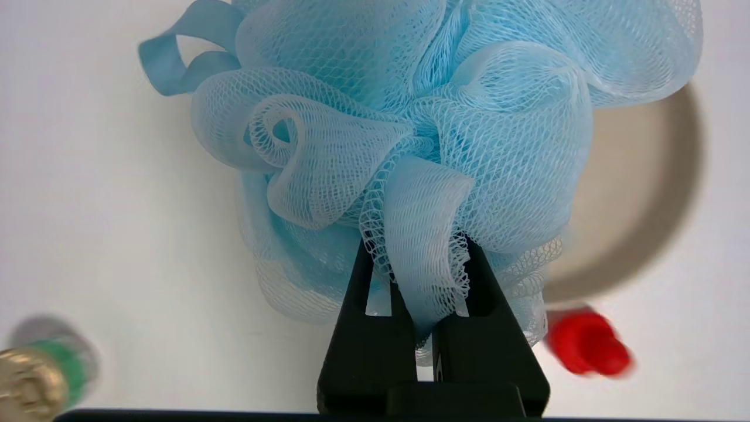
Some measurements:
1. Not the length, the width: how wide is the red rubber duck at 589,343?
1.8 in.
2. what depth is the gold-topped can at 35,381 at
10.9 in.
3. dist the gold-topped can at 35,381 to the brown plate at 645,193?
18.7 in.
